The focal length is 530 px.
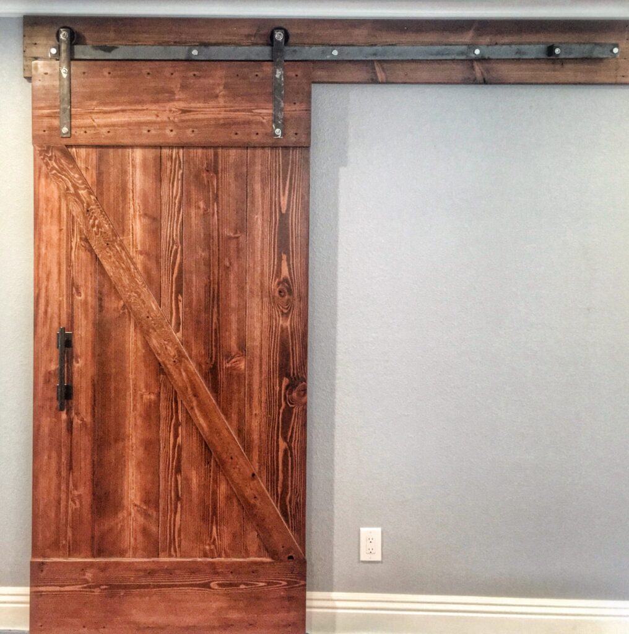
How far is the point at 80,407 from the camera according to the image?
1.89 meters

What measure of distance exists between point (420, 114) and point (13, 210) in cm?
152

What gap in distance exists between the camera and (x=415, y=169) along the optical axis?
75.5 inches

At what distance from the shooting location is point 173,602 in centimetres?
188

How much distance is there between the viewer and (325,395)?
6.40 feet

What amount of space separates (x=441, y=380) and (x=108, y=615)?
145 cm

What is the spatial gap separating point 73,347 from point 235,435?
25.7 inches

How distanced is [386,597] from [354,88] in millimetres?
1853

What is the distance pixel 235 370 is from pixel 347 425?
458 mm

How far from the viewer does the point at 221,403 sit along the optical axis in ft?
6.20

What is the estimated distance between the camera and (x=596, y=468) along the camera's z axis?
1.94 metres

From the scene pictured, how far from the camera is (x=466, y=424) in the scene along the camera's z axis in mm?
1943

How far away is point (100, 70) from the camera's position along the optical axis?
185cm

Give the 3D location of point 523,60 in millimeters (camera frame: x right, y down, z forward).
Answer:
(743, -910, 1885)

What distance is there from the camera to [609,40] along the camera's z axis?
1878 mm

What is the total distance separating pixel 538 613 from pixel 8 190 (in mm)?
2471

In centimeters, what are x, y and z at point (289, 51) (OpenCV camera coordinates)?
(-9, -93, 186)

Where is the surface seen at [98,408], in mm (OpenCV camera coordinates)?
(-769, 328, 1890)
